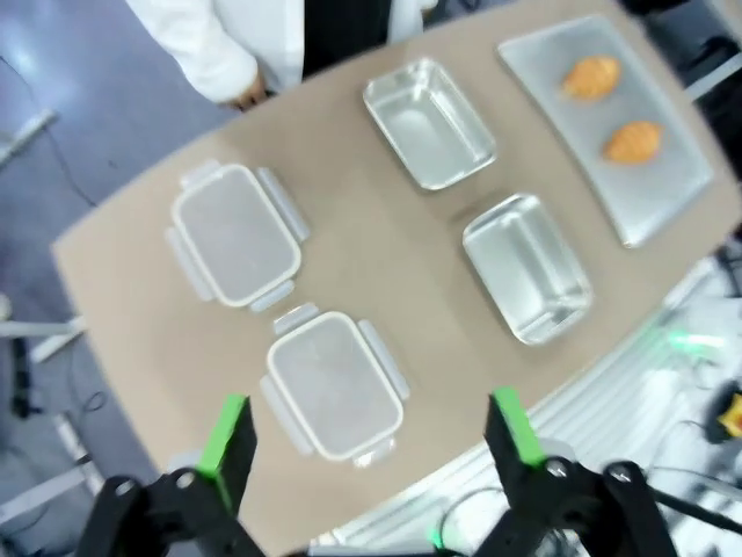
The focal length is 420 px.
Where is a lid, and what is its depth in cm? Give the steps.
Location: (244, 248)
Opposite edges: (195, 260), (276, 210)
Size in the image = √((276 − 195)² + (260 − 210)²) = 95 px
True size ≈ 13.4 cm
Depth = focal length × true size / size in the image = 420 × 13.4 / 95 = 59.2 cm
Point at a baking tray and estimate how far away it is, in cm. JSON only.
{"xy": [642, 196], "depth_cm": 61.3}
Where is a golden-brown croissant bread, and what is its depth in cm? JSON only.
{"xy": [594, 76], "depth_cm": 58.4}
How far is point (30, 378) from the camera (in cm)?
131.6
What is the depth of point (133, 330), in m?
0.542
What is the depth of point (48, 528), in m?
1.223
